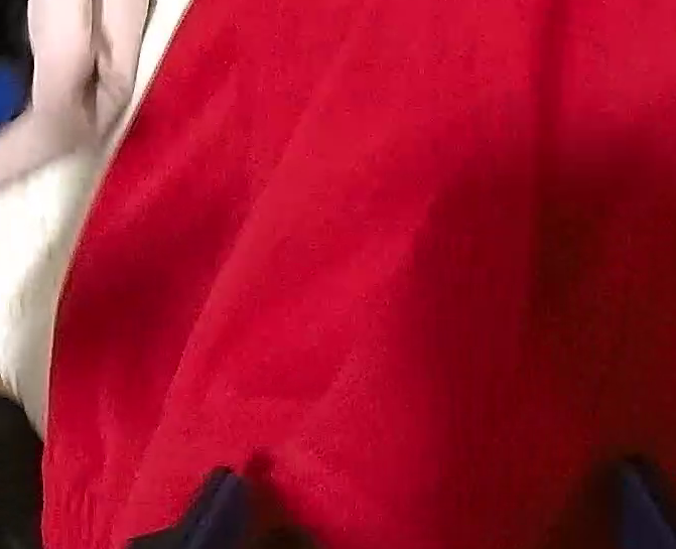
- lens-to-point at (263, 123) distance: 17.4 cm
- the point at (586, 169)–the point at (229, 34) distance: 12.8 cm
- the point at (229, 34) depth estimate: 18.9 cm
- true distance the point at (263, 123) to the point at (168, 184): 4.0 cm
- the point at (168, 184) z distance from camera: 19.2 cm
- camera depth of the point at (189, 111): 19.5 cm
